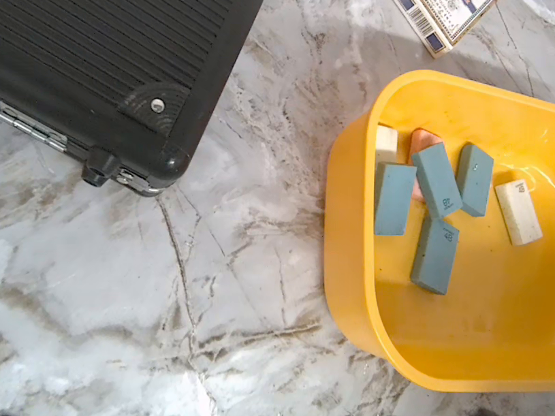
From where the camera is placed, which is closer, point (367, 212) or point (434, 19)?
point (367, 212)

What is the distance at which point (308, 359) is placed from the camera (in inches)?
11.27

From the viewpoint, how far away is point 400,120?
12.54 inches

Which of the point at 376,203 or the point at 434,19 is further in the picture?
the point at 434,19

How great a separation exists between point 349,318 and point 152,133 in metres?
0.142

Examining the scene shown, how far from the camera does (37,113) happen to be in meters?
0.189

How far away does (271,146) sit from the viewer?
293mm

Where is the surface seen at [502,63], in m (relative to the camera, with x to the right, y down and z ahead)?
(0.186, -0.114, 0.392)

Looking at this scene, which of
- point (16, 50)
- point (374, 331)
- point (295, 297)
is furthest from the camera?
point (295, 297)

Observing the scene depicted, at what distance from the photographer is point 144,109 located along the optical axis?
0.642ft

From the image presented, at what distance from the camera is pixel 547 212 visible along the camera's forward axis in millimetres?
381

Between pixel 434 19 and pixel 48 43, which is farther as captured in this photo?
pixel 434 19

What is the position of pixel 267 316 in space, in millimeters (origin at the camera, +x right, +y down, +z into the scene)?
(-7, 60, 278)

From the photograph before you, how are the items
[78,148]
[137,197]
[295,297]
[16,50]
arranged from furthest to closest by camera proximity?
[295,297]
[137,197]
[78,148]
[16,50]

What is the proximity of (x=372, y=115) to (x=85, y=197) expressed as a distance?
15.9 centimetres

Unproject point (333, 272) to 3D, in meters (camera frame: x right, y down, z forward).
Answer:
(0.031, 0.034, 0.275)

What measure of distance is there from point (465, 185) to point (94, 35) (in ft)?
0.862

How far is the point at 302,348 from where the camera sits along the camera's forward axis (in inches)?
11.24

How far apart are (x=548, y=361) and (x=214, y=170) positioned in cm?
26.2

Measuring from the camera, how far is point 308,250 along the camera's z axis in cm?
29.5

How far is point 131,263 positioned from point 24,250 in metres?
0.054

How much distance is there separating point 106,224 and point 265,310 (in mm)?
103

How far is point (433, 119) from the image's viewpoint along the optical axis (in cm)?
31.8
